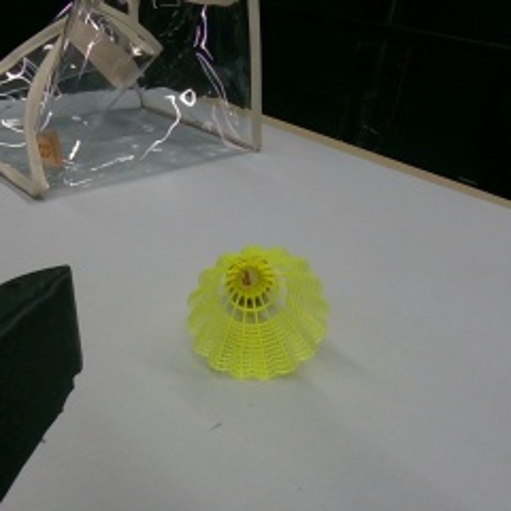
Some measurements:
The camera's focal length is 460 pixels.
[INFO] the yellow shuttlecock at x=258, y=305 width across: 0.063m.
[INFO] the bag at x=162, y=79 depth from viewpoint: 0.566m.
